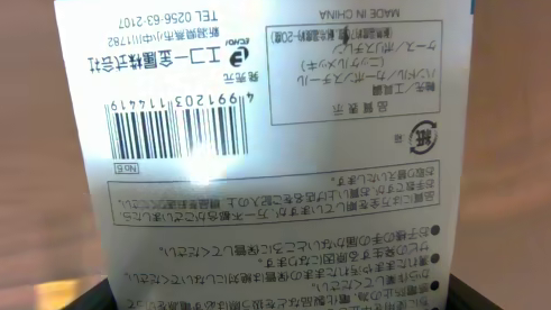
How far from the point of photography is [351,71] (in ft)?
0.23

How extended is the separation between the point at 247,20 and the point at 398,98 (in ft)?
0.11

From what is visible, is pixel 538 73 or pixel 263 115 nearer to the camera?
pixel 263 115

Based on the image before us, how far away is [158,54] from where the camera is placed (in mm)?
68

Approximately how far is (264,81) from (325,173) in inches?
0.85

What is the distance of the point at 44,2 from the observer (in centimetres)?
32.9

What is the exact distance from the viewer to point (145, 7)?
0.217ft

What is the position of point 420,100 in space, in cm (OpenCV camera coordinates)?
(2.8, -1.1, 7.1)

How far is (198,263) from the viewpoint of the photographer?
0.248ft

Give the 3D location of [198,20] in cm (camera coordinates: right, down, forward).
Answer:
(-1.4, -2.5, 6.7)

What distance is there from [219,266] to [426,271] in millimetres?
44

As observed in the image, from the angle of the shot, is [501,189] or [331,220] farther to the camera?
[501,189]

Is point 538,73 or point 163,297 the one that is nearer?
point 163,297

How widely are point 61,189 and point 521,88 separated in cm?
39.6

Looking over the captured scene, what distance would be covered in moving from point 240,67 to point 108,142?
0.099 feet

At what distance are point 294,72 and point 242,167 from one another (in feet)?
0.07

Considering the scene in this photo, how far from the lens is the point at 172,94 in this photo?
0.227 feet

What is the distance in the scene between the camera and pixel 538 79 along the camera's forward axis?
0.30m

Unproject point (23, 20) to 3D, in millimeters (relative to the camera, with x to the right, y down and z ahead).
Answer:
(-227, -121, 328)

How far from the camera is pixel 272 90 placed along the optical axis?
2.74 inches

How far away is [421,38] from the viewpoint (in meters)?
0.07
